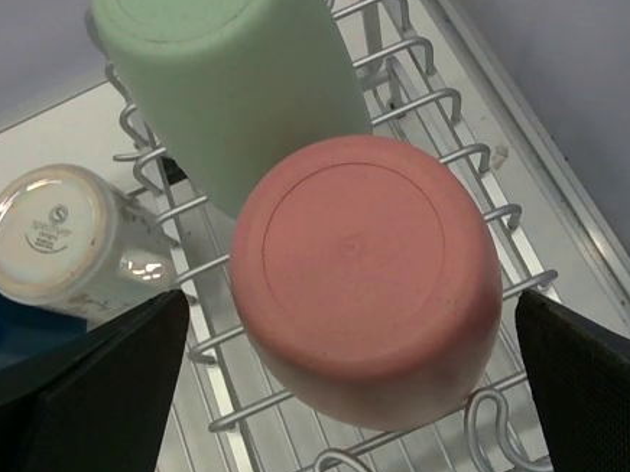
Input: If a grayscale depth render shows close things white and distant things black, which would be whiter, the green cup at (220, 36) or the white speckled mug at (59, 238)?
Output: The green cup.
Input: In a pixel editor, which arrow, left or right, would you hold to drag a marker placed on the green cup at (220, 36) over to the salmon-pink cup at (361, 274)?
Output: Right.
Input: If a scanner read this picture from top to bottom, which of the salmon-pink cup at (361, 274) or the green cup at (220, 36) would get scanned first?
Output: The green cup.
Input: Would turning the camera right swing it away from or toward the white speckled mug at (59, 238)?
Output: Away from.
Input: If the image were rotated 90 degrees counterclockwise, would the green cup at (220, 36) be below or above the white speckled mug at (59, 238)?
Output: Above.
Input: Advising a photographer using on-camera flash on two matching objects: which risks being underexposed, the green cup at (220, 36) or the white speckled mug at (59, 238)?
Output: The white speckled mug.
